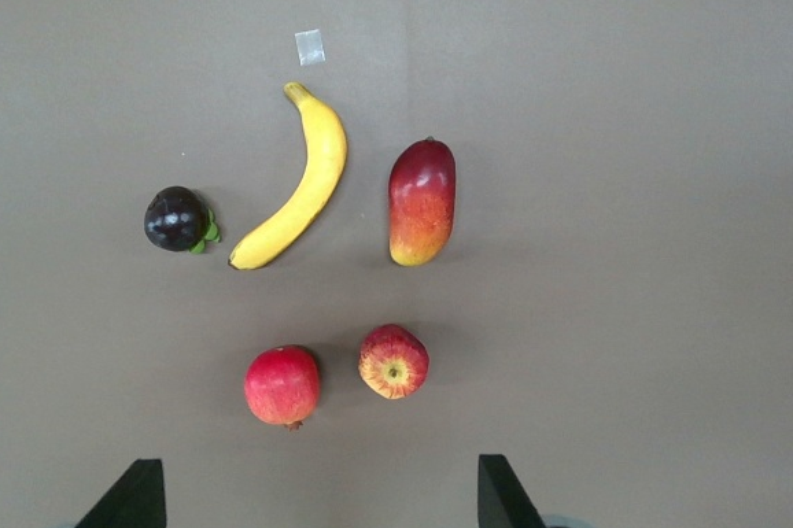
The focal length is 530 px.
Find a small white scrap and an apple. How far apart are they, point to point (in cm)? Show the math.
Small white scrap: at (309, 43), depth ~ 50.3 cm
Apple: at (395, 361), depth ~ 51.4 cm
Gap in the image plane ~ 31.5 cm
Depth gap = 51.4 - 50.3 = 1.1 cm
Total distance = sqrt(gap in the image plane**2 + depth gap**2) = sqrt(31.5**2 + 1.1**2) = 31.5 cm
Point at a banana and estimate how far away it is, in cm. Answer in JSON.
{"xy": [281, 228], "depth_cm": 51.3}
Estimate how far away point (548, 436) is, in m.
0.599
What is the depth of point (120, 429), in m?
0.606
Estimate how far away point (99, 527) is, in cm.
11.5
